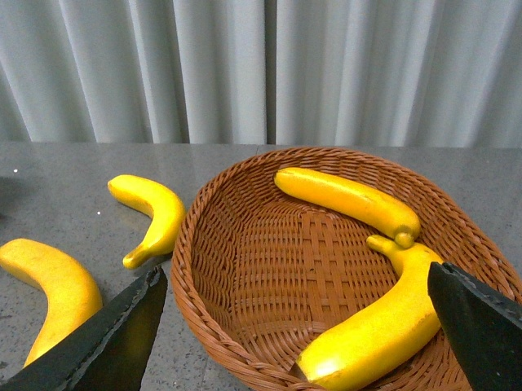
Q1. Tell me how much farther the gripper must advance to line up with the wicker basket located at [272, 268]. [mm]
A1. Around 161 mm forward.

Q2. which way to nudge the arm for the long yellow banana located at [35, 262], left or right
A2. Confirmed: left.

Q3. Depth of the long yellow banana located at [35, 262] from the viewer? [mm]
A3. It's about 288 mm away.

